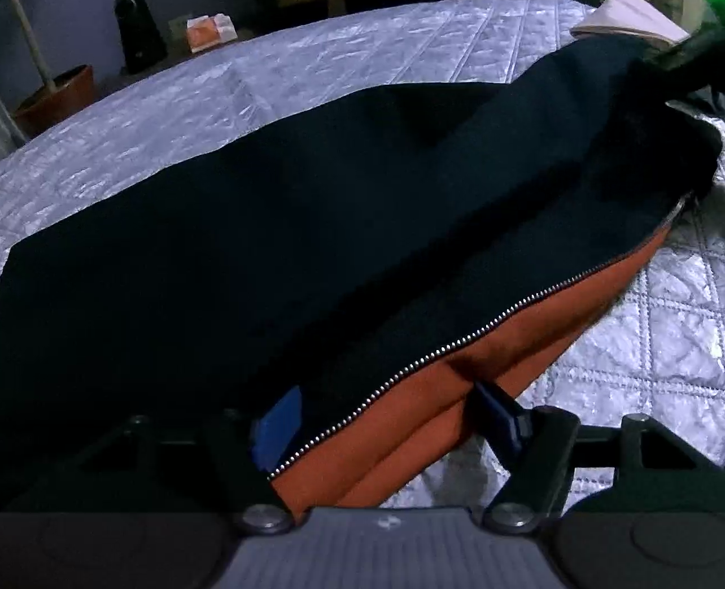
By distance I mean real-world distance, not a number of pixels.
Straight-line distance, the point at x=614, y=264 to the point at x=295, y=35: 508 mm.
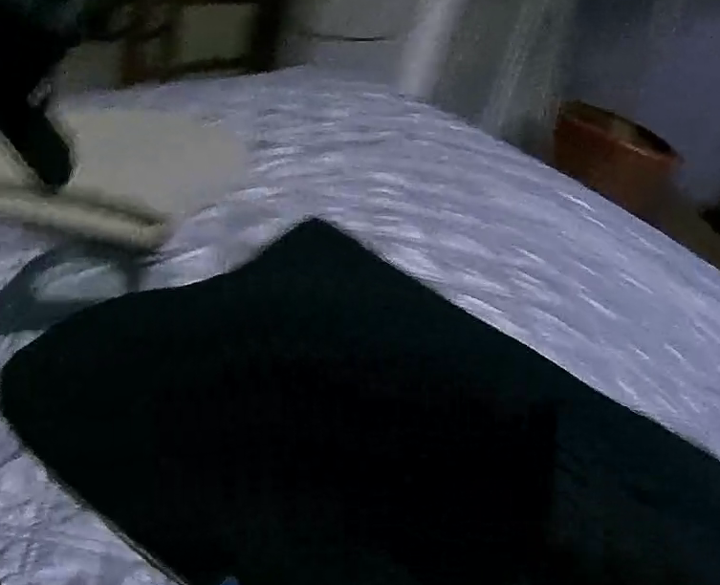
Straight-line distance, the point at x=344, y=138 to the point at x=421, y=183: 101 mm.
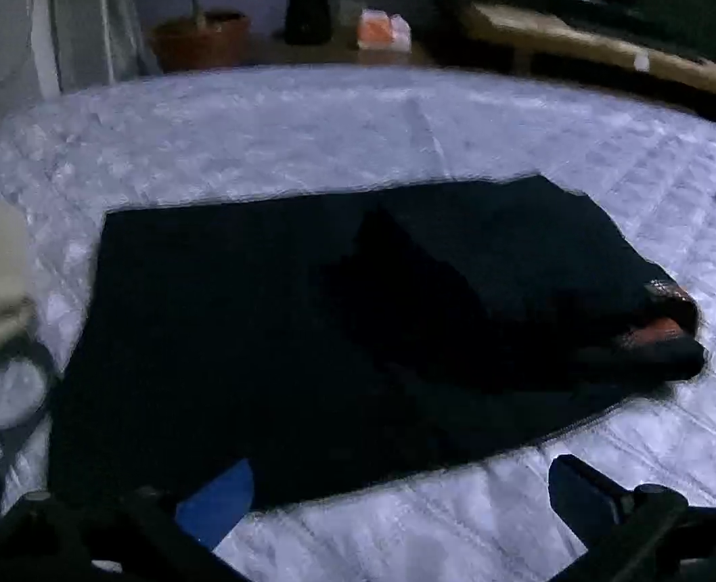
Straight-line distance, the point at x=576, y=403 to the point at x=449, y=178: 240 mm.
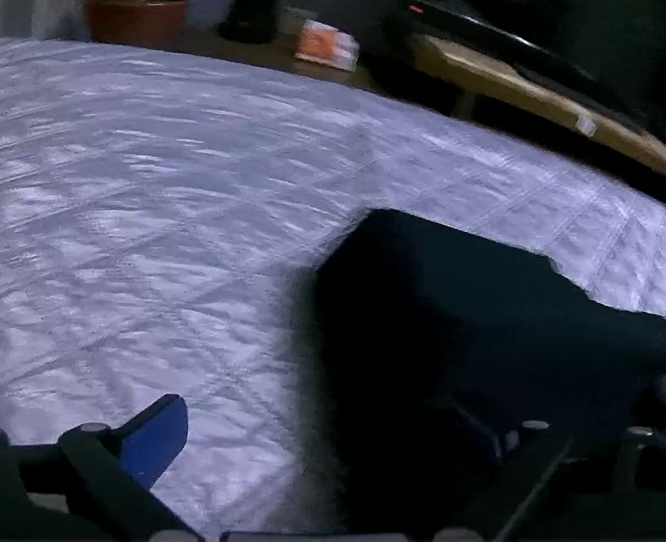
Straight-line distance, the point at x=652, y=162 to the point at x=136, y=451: 1361 mm.
